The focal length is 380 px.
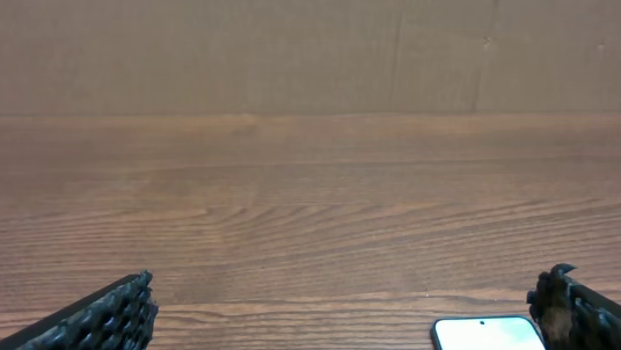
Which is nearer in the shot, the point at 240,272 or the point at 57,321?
the point at 57,321

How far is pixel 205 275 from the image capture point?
1.070 feet

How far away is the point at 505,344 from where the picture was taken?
0.26 meters

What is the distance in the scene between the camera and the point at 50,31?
550 millimetres

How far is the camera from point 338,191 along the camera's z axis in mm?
428

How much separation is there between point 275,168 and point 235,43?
221 millimetres

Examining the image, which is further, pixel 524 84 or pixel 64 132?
pixel 524 84

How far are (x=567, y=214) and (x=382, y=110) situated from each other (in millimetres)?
320

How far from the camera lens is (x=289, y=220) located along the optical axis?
38.5 cm

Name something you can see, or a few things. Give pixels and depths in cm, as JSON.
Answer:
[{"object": "brown cardboard wall", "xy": [333, 23], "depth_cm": 55.3}]

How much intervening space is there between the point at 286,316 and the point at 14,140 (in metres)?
0.49

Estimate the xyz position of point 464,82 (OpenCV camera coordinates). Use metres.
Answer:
(0.254, -0.152, 0.602)

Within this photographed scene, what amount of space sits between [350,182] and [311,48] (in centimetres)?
24.2

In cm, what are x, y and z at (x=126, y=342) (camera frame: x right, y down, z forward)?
(-3.9, 3.6, 8.4)

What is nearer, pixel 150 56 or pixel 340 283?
pixel 340 283

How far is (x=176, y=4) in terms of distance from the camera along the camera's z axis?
0.54 metres

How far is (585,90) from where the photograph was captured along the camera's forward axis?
0.61 m

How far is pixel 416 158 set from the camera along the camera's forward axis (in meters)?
0.49
